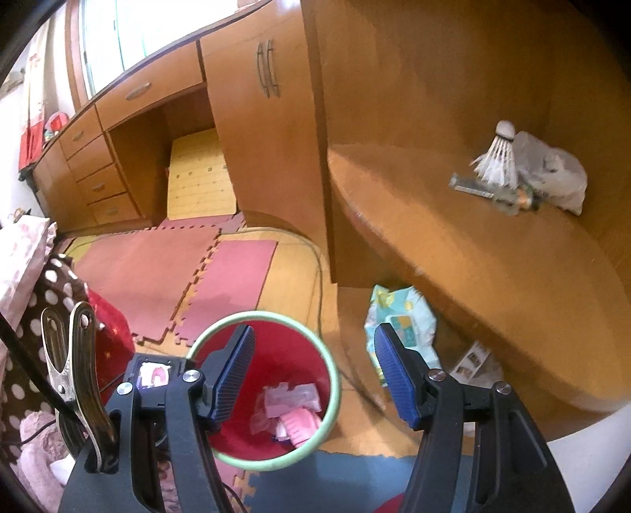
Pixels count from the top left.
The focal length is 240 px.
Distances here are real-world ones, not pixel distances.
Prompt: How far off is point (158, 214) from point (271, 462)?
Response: 1.291 metres

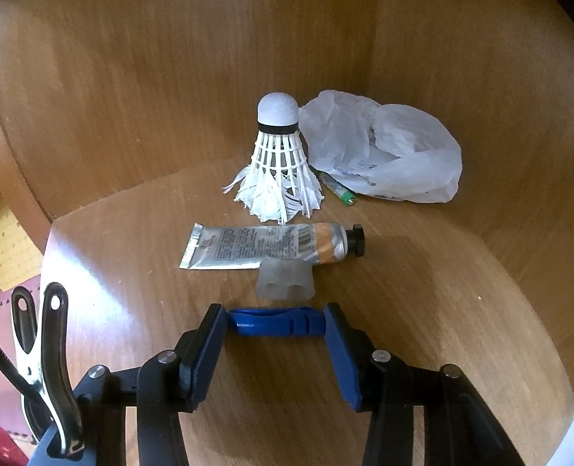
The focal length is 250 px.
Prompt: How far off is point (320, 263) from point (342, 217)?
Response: 0.053 metres

